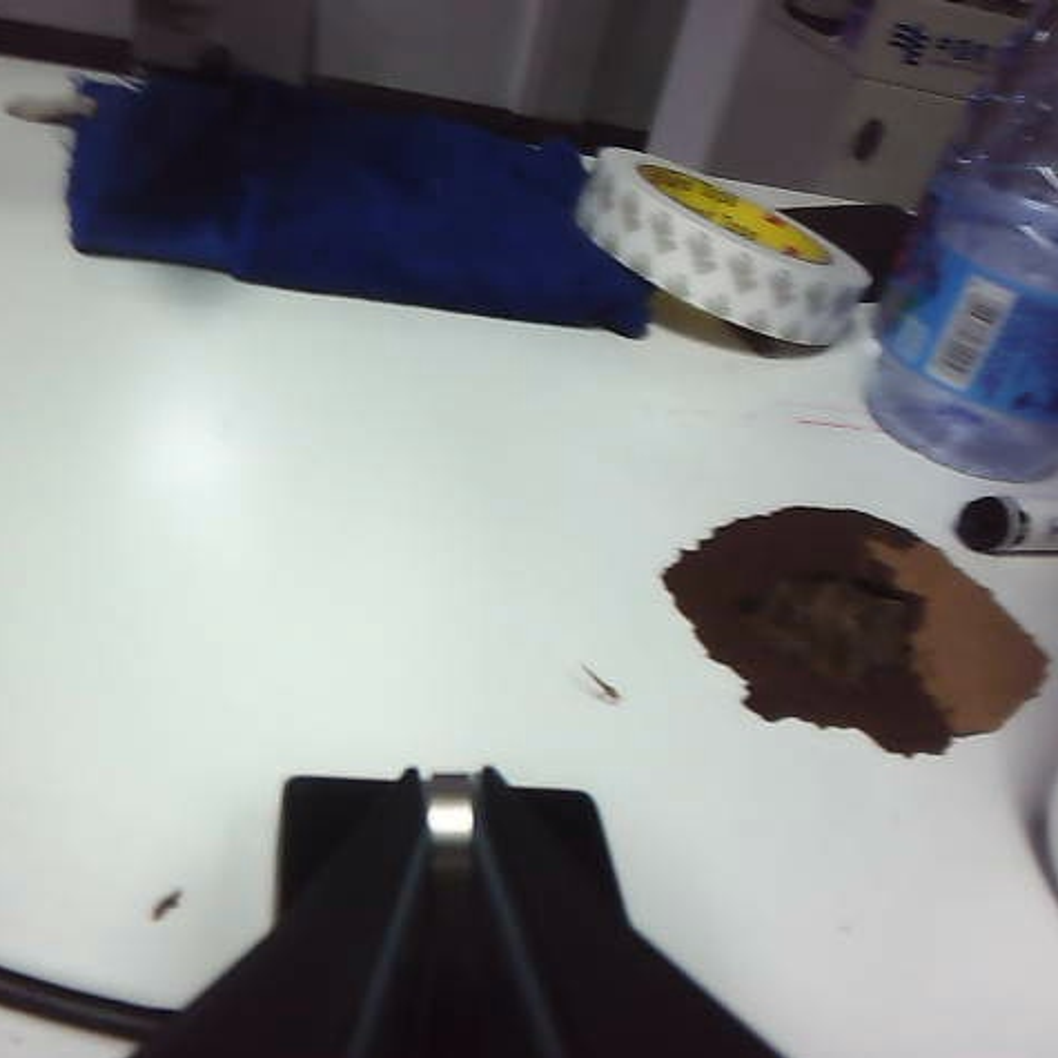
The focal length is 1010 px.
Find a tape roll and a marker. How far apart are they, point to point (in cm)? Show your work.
Tape roll: at (722, 243), depth ≈ 35.2 cm
Marker: at (1043, 526), depth ≈ 29.0 cm
Offset across the image ≈ 12.3 cm
Depth offset = 35.2 - 29.0 = 6.2 cm
Distance = √(offset across the image² + depth offset²) = √(12.3² + 6.2²) = 13.8 cm
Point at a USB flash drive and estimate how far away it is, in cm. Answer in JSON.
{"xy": [451, 807], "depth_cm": 9.1}
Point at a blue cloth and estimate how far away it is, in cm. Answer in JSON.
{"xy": [339, 201], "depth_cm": 37.3}
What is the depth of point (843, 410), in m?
0.350
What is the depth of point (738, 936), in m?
0.172
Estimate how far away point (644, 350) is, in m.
0.363
